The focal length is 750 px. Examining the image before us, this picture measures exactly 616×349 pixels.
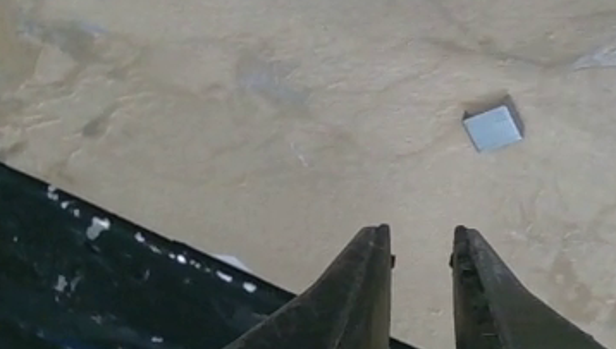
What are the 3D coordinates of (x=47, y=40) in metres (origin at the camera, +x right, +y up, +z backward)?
(-0.071, 0.038, -0.221)

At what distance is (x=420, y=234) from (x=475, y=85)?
0.168ft

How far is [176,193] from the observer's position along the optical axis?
0.237 m

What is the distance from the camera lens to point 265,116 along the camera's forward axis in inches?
8.30

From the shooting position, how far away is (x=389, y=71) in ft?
0.626

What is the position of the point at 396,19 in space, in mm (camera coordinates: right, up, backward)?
(22, 38, -182)

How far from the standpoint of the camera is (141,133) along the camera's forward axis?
0.228m

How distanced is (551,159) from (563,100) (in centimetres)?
1.7

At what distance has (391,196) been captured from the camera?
21.2 cm

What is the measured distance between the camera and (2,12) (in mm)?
221

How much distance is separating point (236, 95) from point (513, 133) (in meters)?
0.076

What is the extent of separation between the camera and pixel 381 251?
0.424 ft

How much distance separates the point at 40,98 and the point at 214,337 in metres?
0.096

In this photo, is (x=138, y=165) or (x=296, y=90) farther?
(x=138, y=165)

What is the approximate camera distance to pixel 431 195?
20.7cm

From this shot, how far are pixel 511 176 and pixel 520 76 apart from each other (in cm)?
2.9

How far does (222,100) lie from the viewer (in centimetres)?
21.2

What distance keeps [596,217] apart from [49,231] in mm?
174

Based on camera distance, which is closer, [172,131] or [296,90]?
[296,90]

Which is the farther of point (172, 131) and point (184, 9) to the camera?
point (172, 131)

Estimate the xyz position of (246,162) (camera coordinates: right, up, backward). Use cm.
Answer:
(-1.7, 0.4, -22.1)
